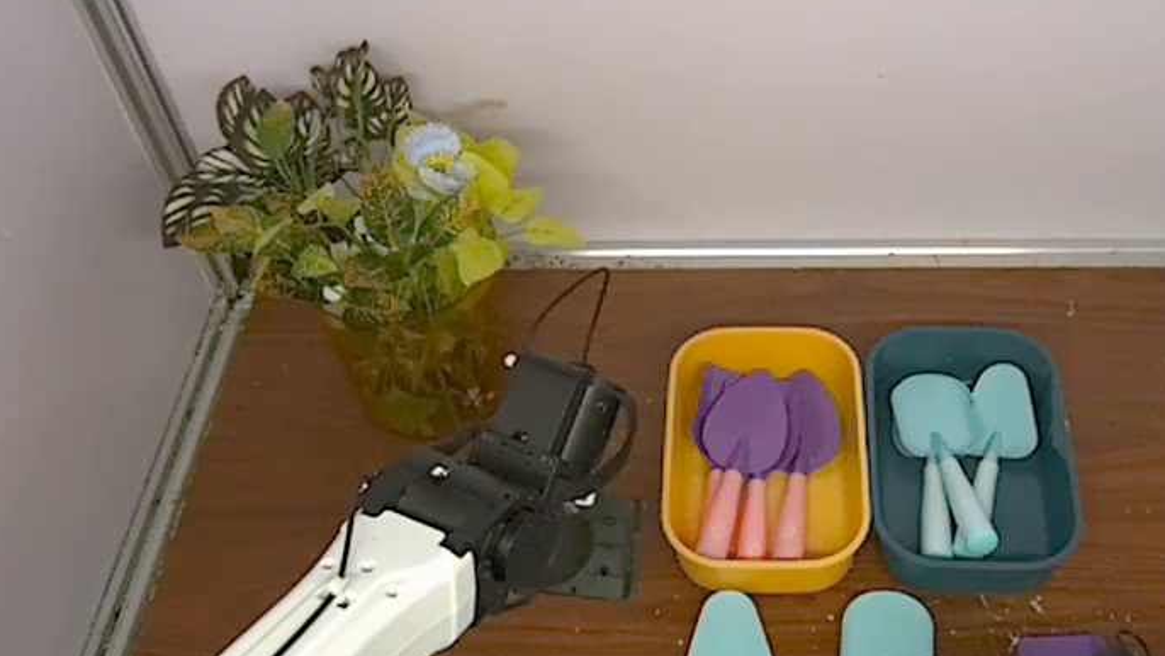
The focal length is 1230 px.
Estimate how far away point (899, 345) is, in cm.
107.1
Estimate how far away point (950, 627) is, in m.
0.972
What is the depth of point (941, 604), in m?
0.980
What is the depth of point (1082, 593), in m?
0.990
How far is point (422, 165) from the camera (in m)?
0.943
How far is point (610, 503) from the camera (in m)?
0.774
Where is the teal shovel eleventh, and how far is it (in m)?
(1002, 395), 1.089 m
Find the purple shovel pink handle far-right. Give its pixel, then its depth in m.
(807, 413), 1.090 m
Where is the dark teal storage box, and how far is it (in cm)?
(1041, 512), 102.7 cm
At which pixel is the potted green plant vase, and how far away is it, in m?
(403, 231), 0.990 m
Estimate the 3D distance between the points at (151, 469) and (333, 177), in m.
0.333
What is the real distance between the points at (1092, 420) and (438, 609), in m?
0.712
